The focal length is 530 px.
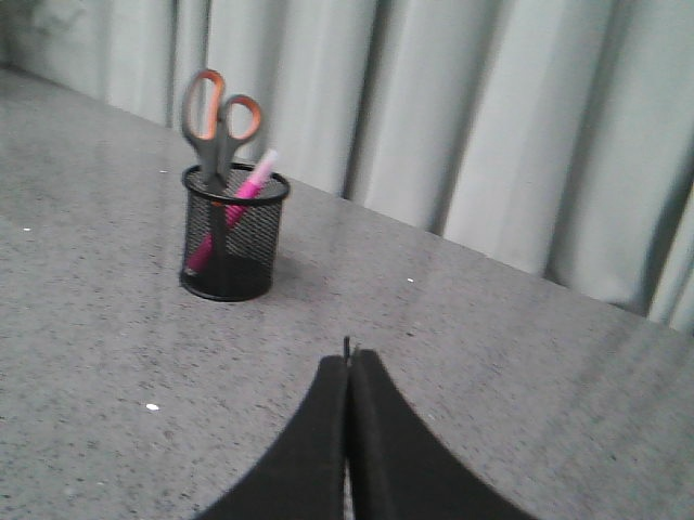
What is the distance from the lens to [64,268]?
0.45 meters

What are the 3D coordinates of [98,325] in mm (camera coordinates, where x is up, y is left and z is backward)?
(-56, 184, -389)

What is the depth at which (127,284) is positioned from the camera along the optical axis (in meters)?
0.44

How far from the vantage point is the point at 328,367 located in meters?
0.10

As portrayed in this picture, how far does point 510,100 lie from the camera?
1.895ft

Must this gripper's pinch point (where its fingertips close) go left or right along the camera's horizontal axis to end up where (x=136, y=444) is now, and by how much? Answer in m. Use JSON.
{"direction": "left", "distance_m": 0.122}

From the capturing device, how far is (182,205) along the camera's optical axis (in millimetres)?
606

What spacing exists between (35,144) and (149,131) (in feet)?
0.55

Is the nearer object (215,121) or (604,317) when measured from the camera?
(215,121)

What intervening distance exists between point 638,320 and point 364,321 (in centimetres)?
30.0

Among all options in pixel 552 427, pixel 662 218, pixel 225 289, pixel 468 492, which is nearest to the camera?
pixel 468 492

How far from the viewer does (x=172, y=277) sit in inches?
18.24

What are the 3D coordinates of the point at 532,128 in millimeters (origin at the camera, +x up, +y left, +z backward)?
(127, -192, -564)

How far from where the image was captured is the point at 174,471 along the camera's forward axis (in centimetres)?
29.0

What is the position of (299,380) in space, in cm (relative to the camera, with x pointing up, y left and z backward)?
(-9.3, 3.6, -37.3)

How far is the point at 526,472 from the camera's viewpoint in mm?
336

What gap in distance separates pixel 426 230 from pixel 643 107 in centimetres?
27.4

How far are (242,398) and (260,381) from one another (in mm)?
20

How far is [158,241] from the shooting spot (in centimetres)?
52.0

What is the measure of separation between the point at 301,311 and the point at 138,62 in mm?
604

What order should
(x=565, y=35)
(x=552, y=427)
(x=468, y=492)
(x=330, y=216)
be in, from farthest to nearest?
(x=330, y=216)
(x=565, y=35)
(x=552, y=427)
(x=468, y=492)

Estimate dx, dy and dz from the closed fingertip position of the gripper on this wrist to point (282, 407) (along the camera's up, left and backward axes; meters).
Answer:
(-0.072, 0.045, -0.231)

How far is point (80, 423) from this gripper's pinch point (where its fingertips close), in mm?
256

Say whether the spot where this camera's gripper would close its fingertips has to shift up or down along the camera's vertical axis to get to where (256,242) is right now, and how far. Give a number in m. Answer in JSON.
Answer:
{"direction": "up", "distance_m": 0.037}

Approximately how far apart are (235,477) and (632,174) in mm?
500

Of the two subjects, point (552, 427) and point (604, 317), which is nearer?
point (552, 427)

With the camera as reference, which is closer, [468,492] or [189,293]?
[468,492]
